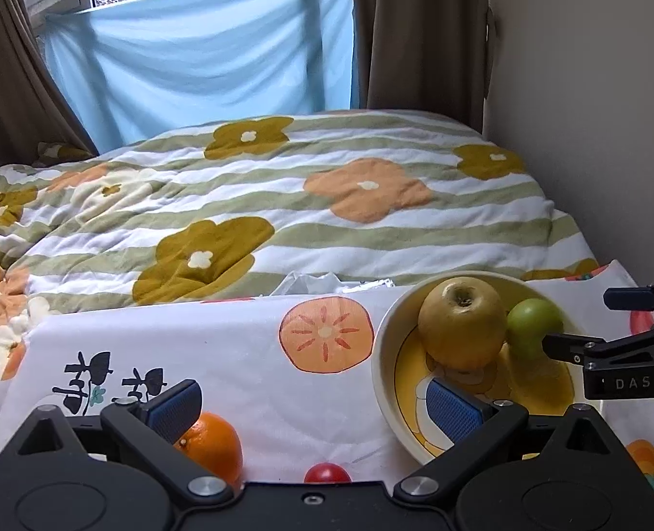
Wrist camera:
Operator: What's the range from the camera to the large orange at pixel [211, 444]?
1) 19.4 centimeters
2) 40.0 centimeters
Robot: 1
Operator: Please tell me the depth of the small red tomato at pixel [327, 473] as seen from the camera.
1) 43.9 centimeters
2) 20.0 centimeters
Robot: 2
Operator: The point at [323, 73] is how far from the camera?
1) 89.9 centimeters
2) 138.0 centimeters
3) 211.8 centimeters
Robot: 2
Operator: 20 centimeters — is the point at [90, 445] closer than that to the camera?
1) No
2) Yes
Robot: 2
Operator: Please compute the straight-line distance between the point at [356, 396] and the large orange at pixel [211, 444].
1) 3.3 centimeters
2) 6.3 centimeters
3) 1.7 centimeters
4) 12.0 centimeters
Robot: 4
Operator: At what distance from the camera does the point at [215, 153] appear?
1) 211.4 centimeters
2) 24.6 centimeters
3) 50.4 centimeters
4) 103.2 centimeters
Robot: 4
